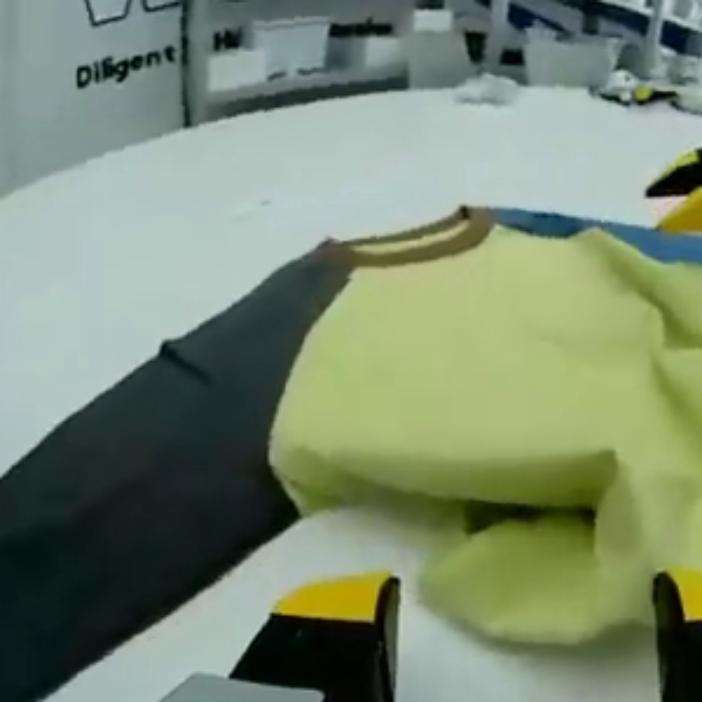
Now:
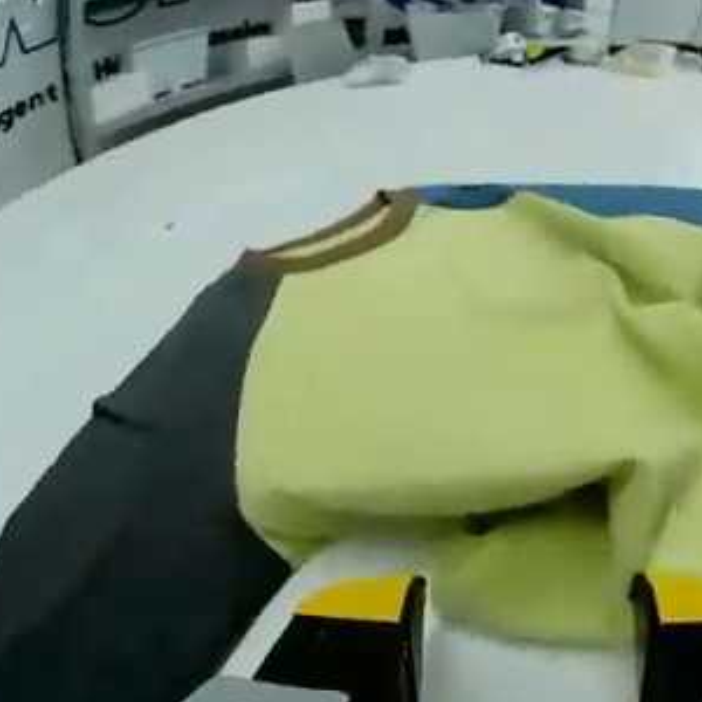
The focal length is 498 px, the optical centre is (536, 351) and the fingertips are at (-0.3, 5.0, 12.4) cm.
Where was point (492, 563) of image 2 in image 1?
[476, 562]
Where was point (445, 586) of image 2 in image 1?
[429, 578]
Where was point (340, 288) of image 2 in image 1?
[405, 287]
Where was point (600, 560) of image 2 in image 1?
[583, 573]
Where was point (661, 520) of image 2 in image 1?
[644, 546]
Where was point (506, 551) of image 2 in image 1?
[491, 552]
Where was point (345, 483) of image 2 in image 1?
[363, 451]
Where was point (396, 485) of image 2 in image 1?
[412, 460]
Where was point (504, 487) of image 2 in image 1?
[505, 480]
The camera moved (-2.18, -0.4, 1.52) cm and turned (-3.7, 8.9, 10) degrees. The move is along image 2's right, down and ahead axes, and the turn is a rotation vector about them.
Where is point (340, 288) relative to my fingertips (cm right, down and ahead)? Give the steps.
Same point in image 1: (405, 287)
Lens distortion: too large to triangulate
Depth by eye ≈ 25.8 cm
Right of the camera ≈ -10.8 cm
Down from the camera ≈ -3.5 cm
Offset = (right, down, depth) − fingertips = (-10.8, -3.5, 25.8) − (-0.3, 5.0, 12.4) = (-10.5, -8.5, 13.4) cm
Is that point where the fingertips would close? no
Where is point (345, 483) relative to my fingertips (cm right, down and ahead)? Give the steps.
Same point in image 1: (363, 451)
Lens distortion: too large to triangulate
Depth by eye ≈ 14.0 cm
Right of the camera ≈ -5.8 cm
Down from the camera ≈ 4.0 cm
Offset = (right, down, depth) − fingertips = (-5.8, 4.0, 14.0) − (-0.3, 5.0, 12.4) = (-5.5, -1.0, 1.6) cm
Is that point where the fingertips would close? no
